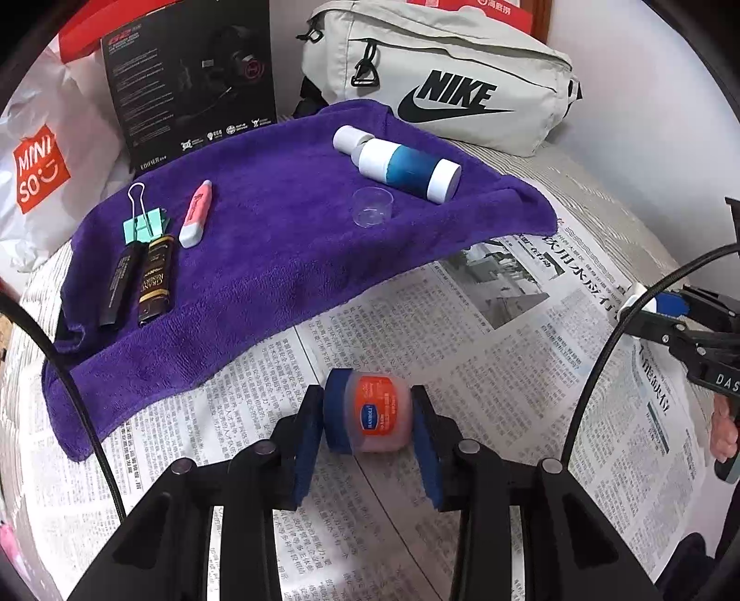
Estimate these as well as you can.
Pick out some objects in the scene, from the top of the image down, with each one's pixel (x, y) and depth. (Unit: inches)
- blue white bottle: [419, 174], 7.2 in
- clear plastic cup: [372, 206], 7.8 in
- green binder clip: [151, 224], 6.8 in
- purple towel: [281, 247], 6.8 in

